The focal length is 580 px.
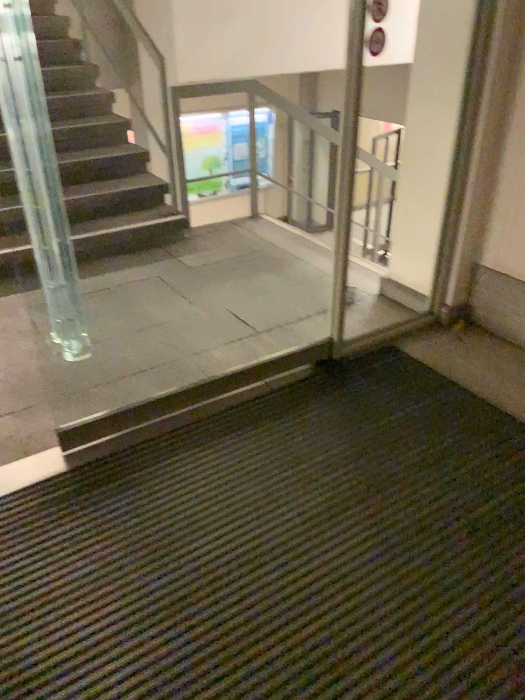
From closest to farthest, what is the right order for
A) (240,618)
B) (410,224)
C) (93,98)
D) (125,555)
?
(240,618)
(125,555)
(410,224)
(93,98)

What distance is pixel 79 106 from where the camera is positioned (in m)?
4.23

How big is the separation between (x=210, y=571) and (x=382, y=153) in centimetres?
237

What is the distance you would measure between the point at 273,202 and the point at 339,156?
2165mm

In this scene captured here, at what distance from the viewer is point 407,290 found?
310cm

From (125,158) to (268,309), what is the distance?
1857 mm

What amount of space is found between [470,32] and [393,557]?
6.74 ft

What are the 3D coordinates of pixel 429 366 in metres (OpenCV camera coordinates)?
(0.76, 0.11, 2.62)

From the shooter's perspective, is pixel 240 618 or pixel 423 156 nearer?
pixel 240 618

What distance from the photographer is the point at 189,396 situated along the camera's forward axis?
2398mm

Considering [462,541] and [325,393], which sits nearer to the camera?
[462,541]

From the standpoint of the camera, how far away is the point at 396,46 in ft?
8.65

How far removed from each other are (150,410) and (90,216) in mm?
2008

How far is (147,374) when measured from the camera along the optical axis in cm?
264

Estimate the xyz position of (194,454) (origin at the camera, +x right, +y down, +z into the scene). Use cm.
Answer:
(-25, 41, 213)

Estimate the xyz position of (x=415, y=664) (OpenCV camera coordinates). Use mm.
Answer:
(382, 798, 1438)

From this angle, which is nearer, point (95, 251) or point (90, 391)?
point (90, 391)

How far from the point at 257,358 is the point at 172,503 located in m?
0.93

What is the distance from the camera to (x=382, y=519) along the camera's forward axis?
185cm

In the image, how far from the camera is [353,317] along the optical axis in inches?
115

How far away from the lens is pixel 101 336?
2893 millimetres

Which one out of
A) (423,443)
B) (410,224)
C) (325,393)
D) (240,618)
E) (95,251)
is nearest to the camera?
(240,618)

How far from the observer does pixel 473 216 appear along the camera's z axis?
269 centimetres
